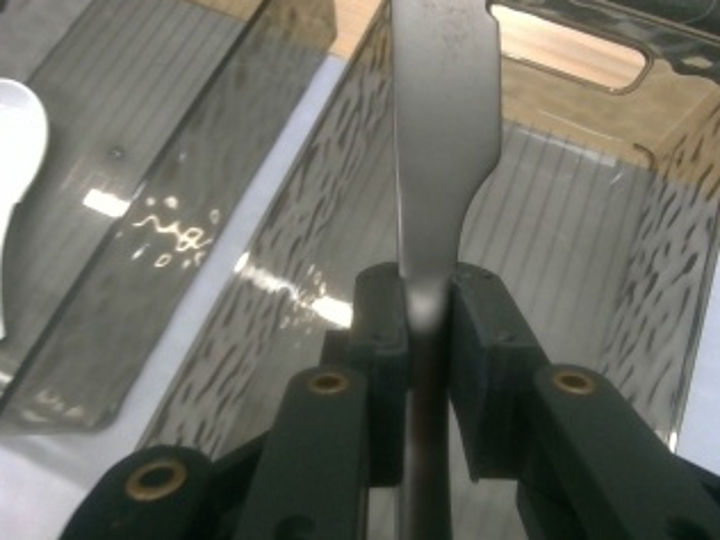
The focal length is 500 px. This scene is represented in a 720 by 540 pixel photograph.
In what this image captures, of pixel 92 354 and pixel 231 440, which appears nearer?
pixel 92 354

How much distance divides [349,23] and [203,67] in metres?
0.090

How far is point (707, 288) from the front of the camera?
16.5 centimetres

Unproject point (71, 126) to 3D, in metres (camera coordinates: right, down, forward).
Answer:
(-0.160, -0.080, 0.281)

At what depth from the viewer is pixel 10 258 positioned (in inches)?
10.16

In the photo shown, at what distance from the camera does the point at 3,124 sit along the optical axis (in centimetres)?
25.9

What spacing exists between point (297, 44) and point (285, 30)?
0.017 m

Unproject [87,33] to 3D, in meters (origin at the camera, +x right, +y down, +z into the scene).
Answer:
(-0.162, -0.142, 0.300)

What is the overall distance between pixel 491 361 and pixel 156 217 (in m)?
0.166

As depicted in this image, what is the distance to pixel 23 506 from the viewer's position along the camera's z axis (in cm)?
22.5

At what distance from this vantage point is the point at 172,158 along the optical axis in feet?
0.631

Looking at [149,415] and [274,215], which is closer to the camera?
[274,215]

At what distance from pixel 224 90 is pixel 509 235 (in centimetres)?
15.2

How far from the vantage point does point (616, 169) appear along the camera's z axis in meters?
0.263

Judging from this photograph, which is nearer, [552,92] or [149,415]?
[149,415]

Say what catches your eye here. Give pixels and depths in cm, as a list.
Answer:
- bin (627, 224): 25.3 cm
- knife (438, 133): 9.0 cm

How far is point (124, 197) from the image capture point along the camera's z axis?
0.877 ft

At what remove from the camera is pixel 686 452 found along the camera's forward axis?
8.71 inches
